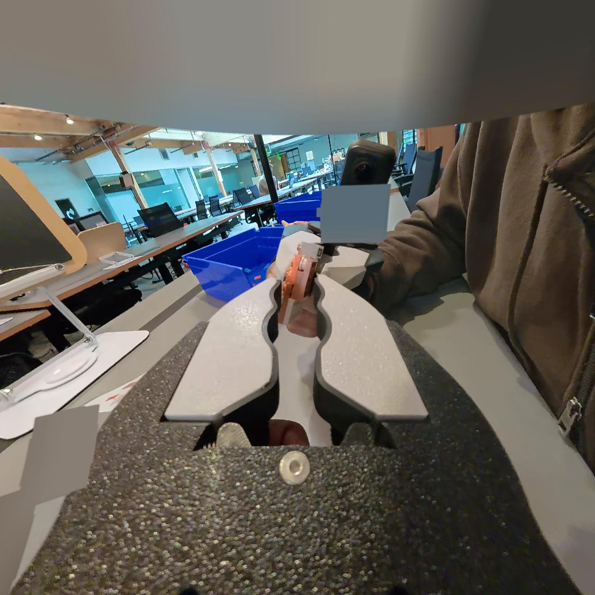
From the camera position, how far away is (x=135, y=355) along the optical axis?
43.3cm

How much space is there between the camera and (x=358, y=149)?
0.224 m

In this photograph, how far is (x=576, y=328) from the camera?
0.507 ft

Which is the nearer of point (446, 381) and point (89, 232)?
point (446, 381)

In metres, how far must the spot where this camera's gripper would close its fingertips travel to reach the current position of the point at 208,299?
0.489

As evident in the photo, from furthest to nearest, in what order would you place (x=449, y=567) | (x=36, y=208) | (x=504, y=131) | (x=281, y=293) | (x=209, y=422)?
(x=36, y=208) > (x=504, y=131) > (x=281, y=293) > (x=209, y=422) > (x=449, y=567)

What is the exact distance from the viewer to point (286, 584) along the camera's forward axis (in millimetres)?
37

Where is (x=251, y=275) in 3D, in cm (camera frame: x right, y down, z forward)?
(-12.1, -5.7, 66.3)

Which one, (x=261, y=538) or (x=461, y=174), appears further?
(x=461, y=174)

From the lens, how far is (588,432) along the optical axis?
15.4 centimetres

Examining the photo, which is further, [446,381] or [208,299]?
[208,299]

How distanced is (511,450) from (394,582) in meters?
0.212

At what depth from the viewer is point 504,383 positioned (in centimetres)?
22.7

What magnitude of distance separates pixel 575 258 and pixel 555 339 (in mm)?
57

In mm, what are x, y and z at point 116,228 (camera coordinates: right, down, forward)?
(-1332, -511, 1842)

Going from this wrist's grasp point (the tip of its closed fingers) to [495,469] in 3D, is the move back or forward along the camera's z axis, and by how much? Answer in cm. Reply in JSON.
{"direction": "back", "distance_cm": 9.1}

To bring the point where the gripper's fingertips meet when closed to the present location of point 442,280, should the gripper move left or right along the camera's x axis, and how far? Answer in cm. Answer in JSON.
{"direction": "right", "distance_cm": 21.9}

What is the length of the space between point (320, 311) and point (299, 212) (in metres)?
0.928

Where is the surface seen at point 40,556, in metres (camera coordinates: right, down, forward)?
(-0.044, 0.044, 0.042)

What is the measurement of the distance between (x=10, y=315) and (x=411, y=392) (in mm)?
2141

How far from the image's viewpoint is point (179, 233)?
259.7 cm

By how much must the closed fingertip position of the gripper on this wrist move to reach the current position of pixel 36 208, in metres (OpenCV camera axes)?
(-0.480, -0.155, 0.315)

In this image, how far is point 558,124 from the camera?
5.80 inches

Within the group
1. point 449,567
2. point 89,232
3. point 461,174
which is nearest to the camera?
point 449,567

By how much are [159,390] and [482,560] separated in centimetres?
7.5

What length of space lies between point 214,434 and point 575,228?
217 millimetres

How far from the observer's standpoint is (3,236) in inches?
16.06
